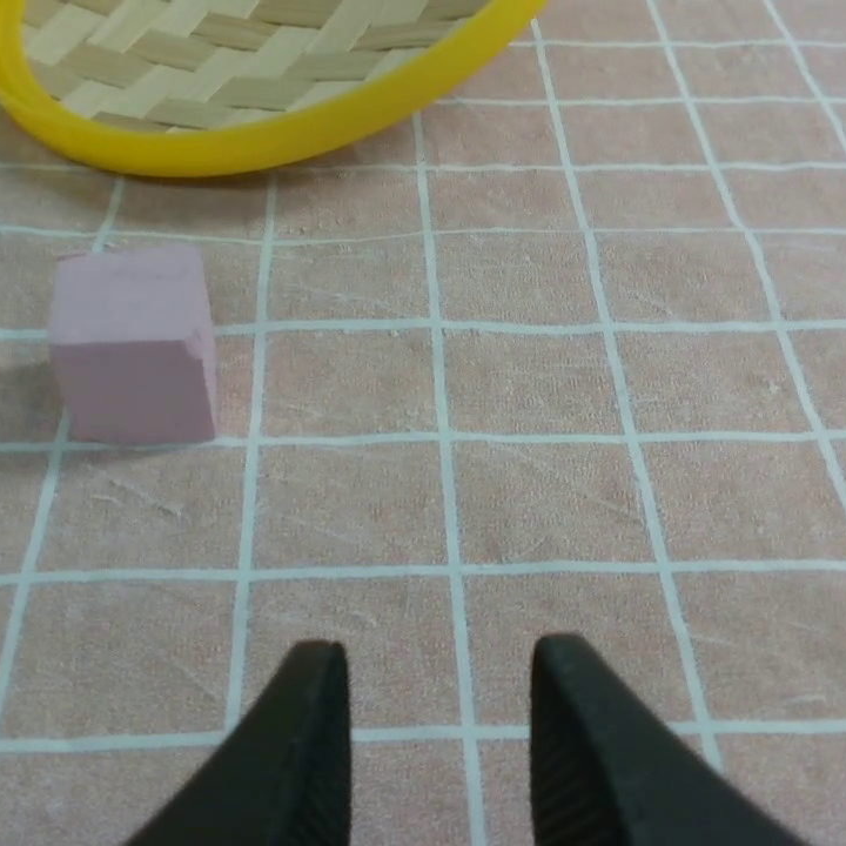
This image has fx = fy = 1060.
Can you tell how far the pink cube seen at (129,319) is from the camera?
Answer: Approximately 24.4 cm.
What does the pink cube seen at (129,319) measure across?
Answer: Best guess: 3.6 cm.
